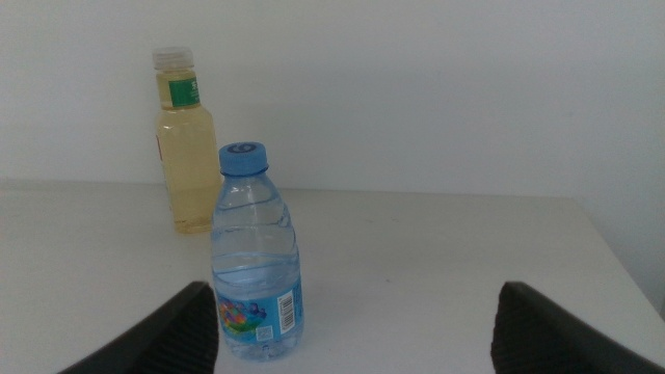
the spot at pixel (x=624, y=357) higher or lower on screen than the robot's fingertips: lower
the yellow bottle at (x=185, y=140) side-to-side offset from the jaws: left by 17 centimeters
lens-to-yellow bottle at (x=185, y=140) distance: 51 centimeters
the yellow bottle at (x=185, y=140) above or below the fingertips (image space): above
